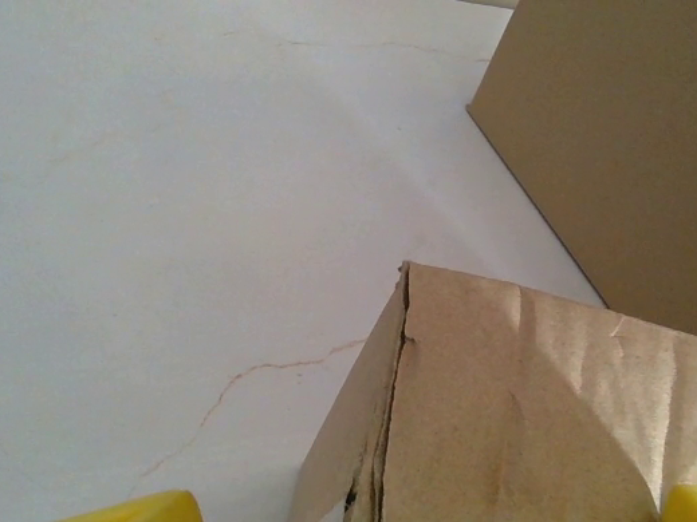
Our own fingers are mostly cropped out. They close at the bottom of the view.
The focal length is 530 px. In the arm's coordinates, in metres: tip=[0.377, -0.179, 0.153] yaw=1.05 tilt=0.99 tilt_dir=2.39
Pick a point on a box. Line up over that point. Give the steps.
Box: at (672, 133)
Spot straight below the gripper: (430, 516)
Offset right in the image ≈ 0.135 m
Offset up in the image ≈ 0.180 m
Image right, in the arm's axes = (cos(yaw), sin(yaw)) = (cos(1.05), sin(1.05)) = (0.498, 0.867)
Image up, in the arm's axes = (-sin(yaw), cos(yaw)) = (-0.867, 0.498)
Move = offset right * image right + offset up * image up = 0.135 * (0.498, 0.867) + 0.180 * (-0.867, 0.498) = (-0.089, 0.207) m
Target = tip + move = (0.377, -0.179) + (-0.089, 0.207) = (0.288, 0.028) m
Length of the move = sqrt((-0.089)^2 + 0.207^2) = 0.225 m
Lined up to begin with (within 0.02 m)? 0.225 >= 0.02, so no
